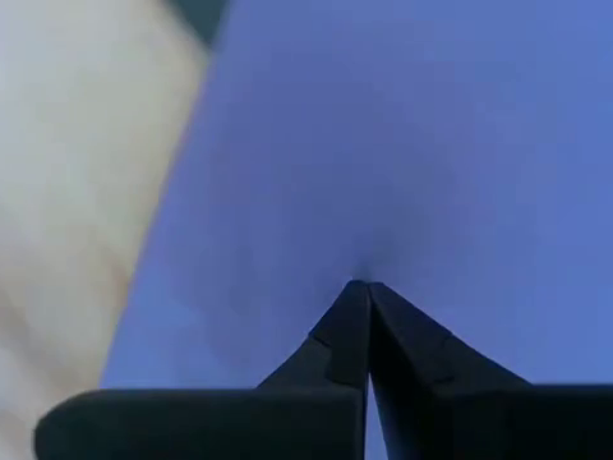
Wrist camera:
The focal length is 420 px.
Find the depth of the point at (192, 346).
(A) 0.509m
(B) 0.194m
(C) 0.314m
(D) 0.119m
(D)
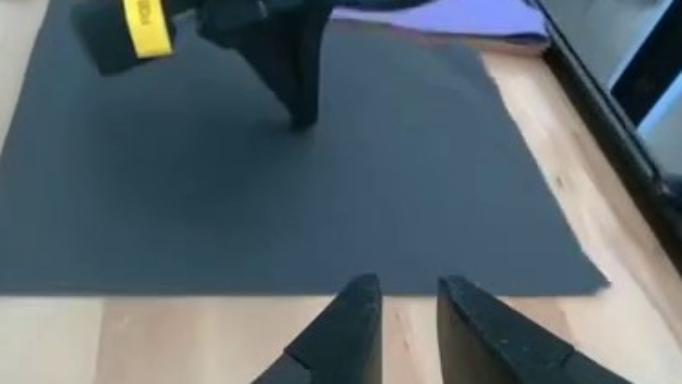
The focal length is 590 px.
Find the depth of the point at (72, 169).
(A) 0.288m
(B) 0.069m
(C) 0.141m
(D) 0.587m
(A)
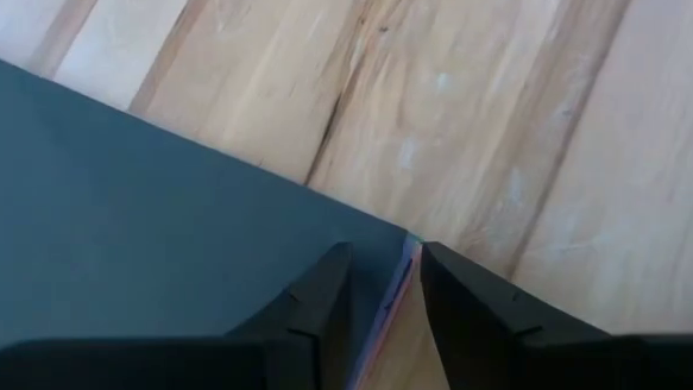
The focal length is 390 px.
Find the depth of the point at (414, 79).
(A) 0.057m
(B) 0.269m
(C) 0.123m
(C)
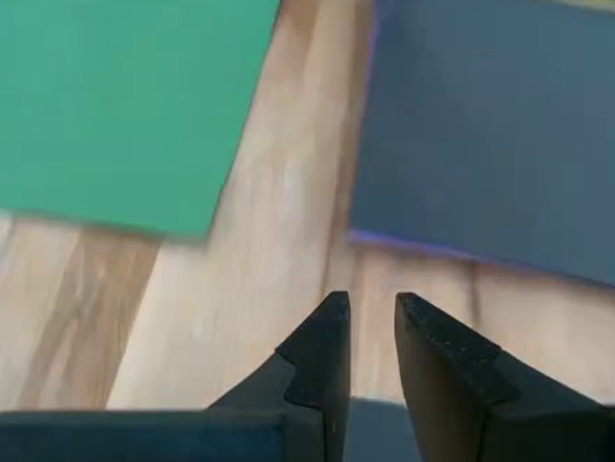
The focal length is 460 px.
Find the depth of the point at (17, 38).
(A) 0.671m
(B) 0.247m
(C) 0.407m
(B)
